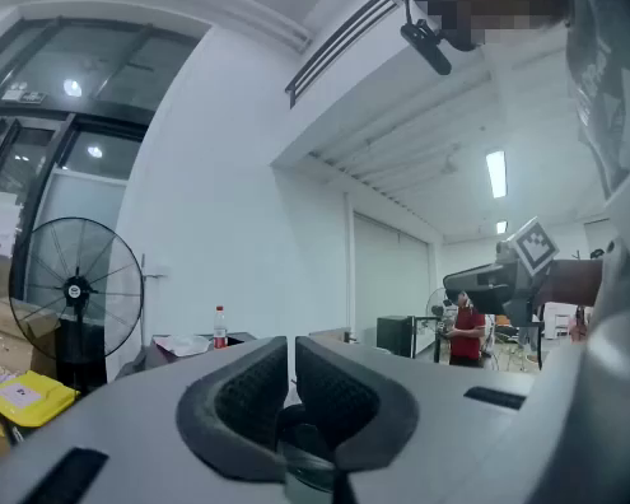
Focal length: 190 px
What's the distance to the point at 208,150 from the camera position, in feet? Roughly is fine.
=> 4
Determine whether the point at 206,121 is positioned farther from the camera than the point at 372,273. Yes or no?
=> no
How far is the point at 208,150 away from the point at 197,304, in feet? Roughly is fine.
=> 4
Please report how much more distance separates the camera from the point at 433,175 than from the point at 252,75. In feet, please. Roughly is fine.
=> 2
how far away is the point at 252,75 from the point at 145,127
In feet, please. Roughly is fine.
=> 5
